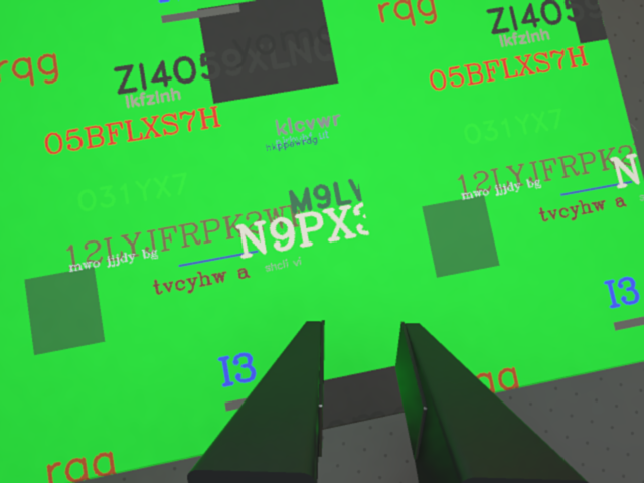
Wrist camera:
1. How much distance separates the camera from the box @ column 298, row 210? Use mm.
128 mm.
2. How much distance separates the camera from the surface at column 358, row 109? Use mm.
132 mm.
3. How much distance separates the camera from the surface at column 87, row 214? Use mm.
125 mm.
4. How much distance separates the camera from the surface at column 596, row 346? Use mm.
128 mm.
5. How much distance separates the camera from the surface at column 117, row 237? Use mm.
125 mm.
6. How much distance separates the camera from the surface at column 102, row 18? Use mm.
131 mm.
